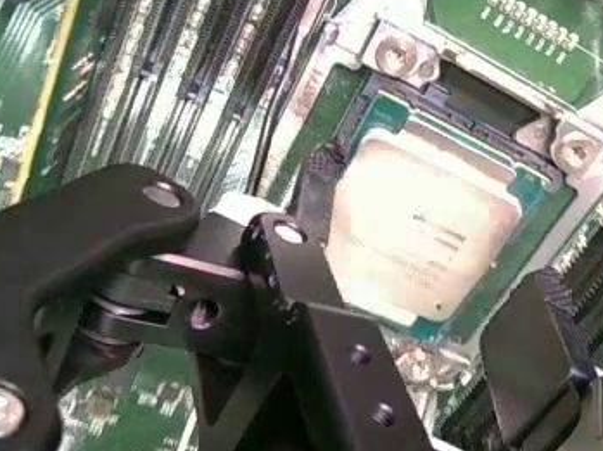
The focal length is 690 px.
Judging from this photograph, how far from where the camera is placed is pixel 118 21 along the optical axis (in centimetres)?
14.7

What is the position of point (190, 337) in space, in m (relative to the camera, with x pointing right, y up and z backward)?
(-0.017, -0.017, -0.106)

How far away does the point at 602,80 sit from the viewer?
0.483 ft

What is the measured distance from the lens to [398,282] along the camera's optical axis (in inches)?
6.52

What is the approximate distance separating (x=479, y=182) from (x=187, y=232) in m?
0.074

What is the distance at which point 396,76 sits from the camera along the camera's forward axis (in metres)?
0.144

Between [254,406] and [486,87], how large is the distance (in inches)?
3.54

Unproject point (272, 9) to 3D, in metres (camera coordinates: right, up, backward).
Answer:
(-0.006, 0.044, -0.145)

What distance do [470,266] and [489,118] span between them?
0.035 meters

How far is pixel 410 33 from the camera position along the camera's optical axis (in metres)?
0.143

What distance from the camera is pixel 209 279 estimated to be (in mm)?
106

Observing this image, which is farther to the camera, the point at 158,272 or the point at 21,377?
the point at 158,272

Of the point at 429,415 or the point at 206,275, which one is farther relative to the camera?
the point at 429,415

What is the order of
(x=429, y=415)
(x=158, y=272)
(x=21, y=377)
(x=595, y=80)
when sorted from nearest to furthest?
1. (x=21, y=377)
2. (x=158, y=272)
3. (x=595, y=80)
4. (x=429, y=415)

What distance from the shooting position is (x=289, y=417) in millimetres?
89

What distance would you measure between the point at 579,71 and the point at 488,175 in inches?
1.17

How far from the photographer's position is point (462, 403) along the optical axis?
19.3 cm

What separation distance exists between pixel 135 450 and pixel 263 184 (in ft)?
0.326

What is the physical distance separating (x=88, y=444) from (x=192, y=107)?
0.373 ft

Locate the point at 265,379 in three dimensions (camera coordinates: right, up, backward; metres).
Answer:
(-0.005, -0.022, -0.097)

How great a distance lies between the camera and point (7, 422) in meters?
0.063

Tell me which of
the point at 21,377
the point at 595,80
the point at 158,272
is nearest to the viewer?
the point at 21,377
